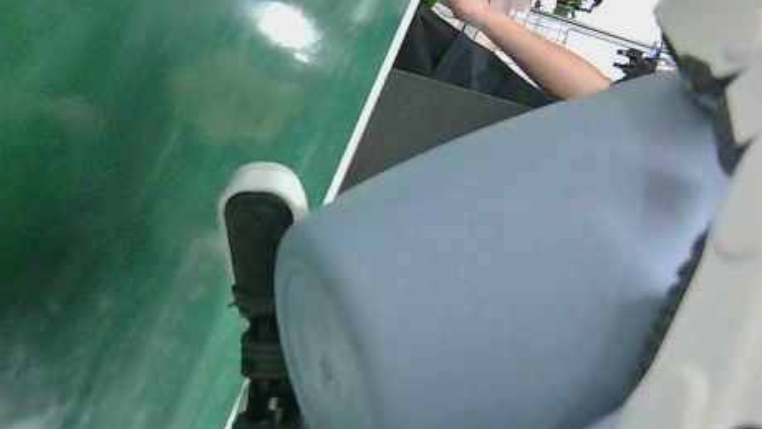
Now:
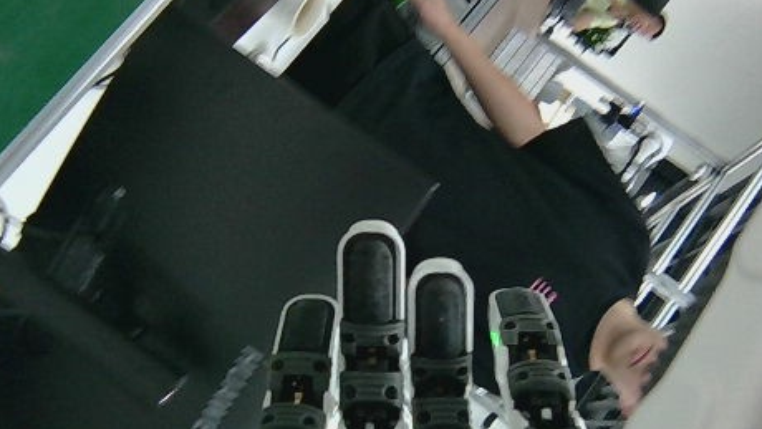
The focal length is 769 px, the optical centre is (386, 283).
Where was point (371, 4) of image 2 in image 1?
hidden
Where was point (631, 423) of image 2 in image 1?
on the gripper
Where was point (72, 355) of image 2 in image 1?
hidden
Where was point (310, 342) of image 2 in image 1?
moved
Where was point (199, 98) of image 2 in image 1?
hidden
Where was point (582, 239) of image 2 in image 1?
hidden
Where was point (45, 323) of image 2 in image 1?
hidden
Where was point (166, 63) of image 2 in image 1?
hidden
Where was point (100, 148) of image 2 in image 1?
hidden
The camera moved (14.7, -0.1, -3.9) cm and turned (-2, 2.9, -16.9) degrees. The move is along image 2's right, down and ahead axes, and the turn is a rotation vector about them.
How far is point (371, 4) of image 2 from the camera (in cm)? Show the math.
Same point in image 1: hidden, so can't triangulate
Depth ≈ 138.8 cm
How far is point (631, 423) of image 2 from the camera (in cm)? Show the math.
Same point in image 1: it moves with the camera, so can't triangulate
Depth ≈ 8.0 cm
